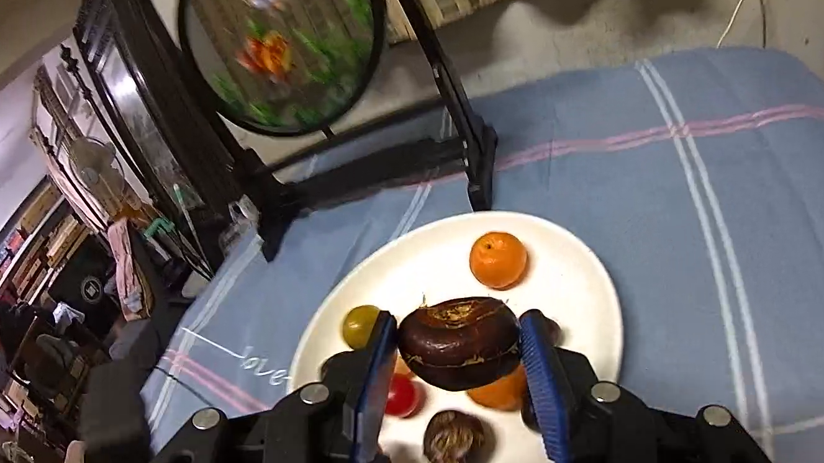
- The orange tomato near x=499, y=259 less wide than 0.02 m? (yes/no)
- No
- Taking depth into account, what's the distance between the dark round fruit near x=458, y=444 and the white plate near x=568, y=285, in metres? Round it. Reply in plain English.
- Around 0.13 m, point to point.
